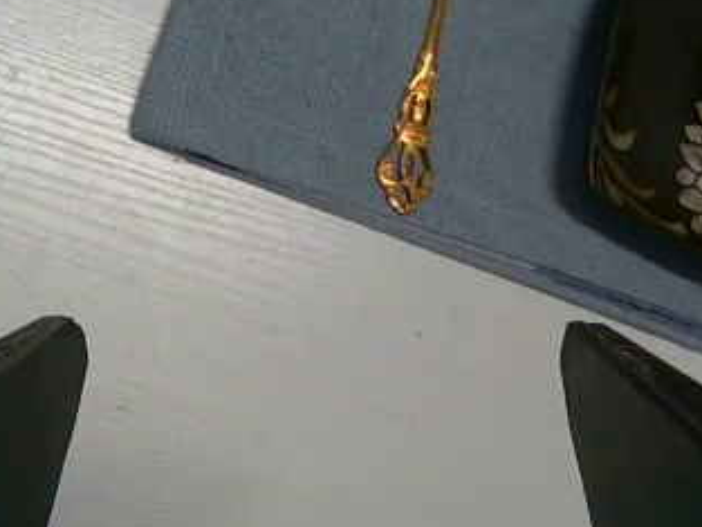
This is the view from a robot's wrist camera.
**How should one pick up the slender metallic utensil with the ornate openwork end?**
Gently, by its handle.

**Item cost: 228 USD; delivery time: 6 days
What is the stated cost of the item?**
228 USD

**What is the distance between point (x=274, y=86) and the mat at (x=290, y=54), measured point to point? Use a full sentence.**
The actual distance between point (x=274, y=86) and the mat at (x=290, y=54) is close to 1.4 cm.

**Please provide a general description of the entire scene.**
The photo shows a blue-grey cloth lying on a pale surface, with an ornate gold-coloured handle resting on it. A dark object with a painted floral design sits on the cloth at the right. Two dark gripper fingers are visible at the lower left and lower right edges.

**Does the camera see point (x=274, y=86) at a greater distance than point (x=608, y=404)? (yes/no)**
yes

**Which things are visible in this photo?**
A folded blue-grey cloth, an ornate gold-coloured handle, a dark object with a floral design, a pale surface and two gripper fingers are visible.

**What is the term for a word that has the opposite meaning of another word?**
An antonym.

